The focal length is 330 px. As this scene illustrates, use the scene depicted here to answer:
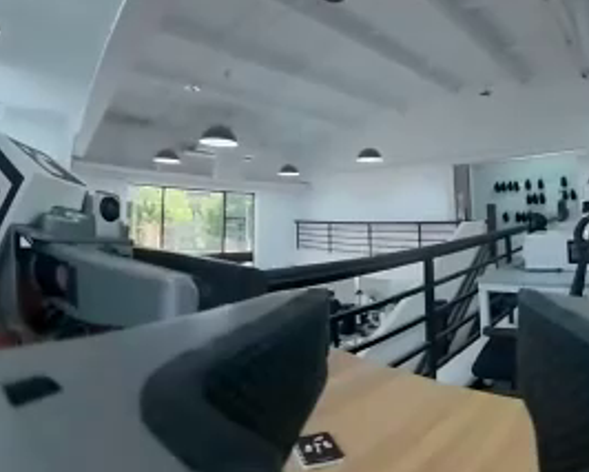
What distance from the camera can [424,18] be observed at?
3397 mm

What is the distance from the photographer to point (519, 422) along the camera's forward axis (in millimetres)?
612

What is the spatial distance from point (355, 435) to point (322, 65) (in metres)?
5.41

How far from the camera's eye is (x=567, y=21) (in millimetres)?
2314

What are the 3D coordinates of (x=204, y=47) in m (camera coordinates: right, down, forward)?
(-1.445, -2.566, 4.488)

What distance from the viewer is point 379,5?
3290mm

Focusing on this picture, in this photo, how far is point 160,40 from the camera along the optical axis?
4.36 meters

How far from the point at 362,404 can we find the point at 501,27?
15.009 ft

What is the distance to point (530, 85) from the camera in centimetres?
447.2

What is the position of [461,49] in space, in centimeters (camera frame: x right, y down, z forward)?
(238.0, -273.3, 398.4)

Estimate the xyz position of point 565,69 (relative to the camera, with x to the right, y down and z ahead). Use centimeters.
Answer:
(443.0, -261.7, 380.7)

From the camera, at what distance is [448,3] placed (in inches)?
111.10

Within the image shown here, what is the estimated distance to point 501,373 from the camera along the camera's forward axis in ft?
4.64

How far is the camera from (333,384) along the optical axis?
3.195 ft
